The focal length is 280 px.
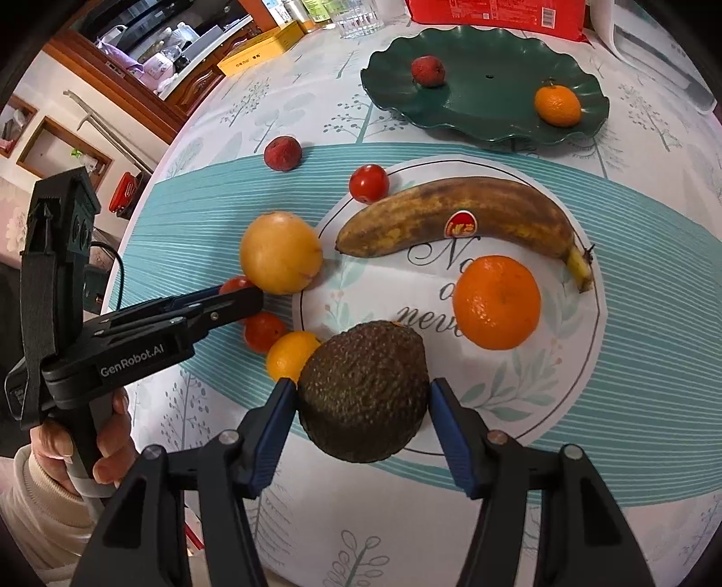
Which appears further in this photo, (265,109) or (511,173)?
(265,109)

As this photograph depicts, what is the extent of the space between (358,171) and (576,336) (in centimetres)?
17.2

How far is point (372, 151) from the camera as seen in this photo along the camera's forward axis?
197mm

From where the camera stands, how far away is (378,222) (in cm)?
14.7

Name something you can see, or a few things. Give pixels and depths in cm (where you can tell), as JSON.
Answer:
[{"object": "dark avocado", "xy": [364, 396], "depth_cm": 10.2}, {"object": "loose lychee", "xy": [283, 154], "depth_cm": 20.0}, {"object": "small mandarin", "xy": [558, 106]}, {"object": "white plate", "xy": [531, 396], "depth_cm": 12.6}, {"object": "cherry tomato", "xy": [369, 183], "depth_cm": 16.5}, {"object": "large yellow-orange fruit", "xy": [280, 252], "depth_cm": 14.7}]

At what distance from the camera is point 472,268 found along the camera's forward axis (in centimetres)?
12.3

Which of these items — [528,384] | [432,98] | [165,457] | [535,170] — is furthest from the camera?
[432,98]

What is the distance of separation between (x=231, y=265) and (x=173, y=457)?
18.3cm

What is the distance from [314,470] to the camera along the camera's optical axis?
155mm

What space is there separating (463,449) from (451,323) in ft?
0.28

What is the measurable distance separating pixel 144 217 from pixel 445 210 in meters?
0.46

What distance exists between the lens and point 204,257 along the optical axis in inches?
9.23

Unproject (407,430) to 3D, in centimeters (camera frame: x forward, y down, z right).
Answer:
(10.6, 4.9, 1.9)

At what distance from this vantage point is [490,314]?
114 millimetres

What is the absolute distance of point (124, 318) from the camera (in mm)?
135

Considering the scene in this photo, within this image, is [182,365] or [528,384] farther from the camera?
[182,365]

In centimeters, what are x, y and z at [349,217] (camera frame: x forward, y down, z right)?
(18.8, -6.6, -0.9)

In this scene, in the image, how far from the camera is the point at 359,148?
7.95 inches
